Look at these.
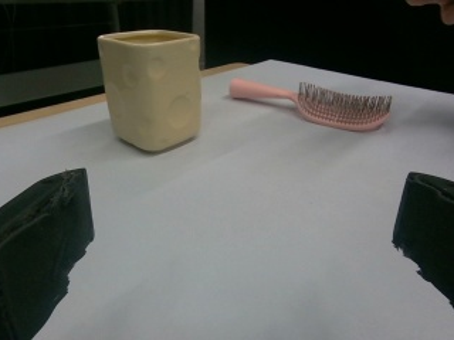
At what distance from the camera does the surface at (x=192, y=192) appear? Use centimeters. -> 26.6 cm
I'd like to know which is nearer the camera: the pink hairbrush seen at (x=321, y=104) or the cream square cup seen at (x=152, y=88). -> the cream square cup
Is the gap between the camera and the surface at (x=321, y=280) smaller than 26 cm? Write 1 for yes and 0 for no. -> 1
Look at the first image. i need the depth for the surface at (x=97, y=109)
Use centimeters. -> 42.8 cm
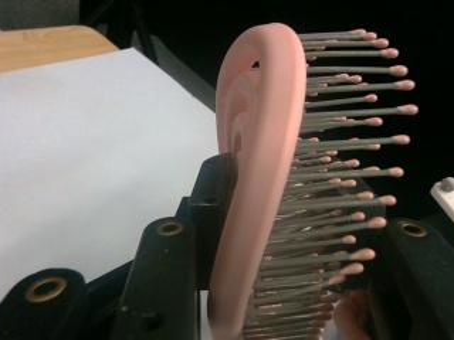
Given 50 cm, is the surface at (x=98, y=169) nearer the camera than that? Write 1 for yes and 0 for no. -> 1
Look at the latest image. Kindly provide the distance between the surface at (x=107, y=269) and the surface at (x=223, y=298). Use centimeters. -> 22.0 cm
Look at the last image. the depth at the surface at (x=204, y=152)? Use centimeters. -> 39.7 cm
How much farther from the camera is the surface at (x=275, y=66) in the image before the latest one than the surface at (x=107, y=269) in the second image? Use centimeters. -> 42.1 cm
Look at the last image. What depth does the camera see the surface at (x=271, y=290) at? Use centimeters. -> 8.3 cm
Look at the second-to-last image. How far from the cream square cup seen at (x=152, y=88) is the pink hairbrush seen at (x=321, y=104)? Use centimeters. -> 24.6 cm
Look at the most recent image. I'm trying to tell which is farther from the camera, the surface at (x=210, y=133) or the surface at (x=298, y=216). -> the surface at (x=210, y=133)
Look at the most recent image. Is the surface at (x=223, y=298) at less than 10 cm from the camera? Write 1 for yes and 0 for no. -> 1
